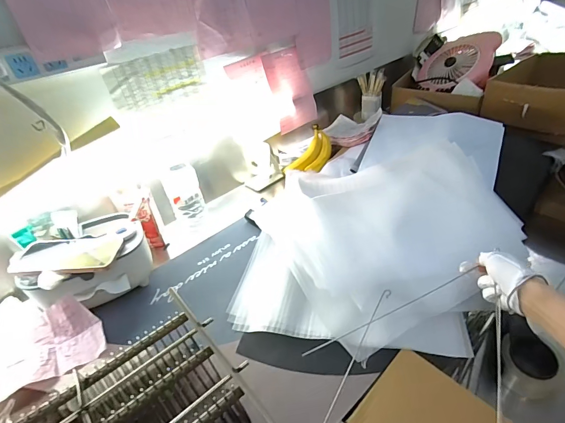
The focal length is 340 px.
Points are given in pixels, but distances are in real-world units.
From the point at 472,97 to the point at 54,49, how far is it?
1043 millimetres

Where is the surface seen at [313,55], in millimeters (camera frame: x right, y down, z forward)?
(92, -451, 980)

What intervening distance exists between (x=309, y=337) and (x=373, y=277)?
15.0 centimetres

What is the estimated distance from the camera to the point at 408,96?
1.064m

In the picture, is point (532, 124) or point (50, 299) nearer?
point (50, 299)

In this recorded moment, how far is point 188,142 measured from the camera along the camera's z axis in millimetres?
836

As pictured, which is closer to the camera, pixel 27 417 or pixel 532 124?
pixel 27 417

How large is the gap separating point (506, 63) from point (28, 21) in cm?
141.6

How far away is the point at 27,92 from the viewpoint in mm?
608

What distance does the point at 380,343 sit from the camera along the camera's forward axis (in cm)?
53.1

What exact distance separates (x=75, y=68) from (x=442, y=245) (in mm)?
728

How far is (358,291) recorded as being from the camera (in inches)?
22.53

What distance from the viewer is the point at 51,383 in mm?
557

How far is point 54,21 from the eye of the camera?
1.940ft

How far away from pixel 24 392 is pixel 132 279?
8.59 inches

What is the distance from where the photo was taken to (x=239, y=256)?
74.9cm

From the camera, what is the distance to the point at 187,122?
2.690ft

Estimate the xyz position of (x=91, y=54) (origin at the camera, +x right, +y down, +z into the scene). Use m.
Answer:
(-0.334, -0.278, 0.633)

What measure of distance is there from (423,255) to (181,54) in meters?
0.654

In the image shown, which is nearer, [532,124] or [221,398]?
[221,398]

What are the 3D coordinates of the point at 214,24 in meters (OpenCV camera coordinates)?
(-0.147, -0.416, 0.773)

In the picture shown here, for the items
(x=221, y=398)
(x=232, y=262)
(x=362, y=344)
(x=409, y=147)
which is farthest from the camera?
(x=409, y=147)

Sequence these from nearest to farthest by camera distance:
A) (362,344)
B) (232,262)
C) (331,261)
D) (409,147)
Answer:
(362,344)
(331,261)
(232,262)
(409,147)
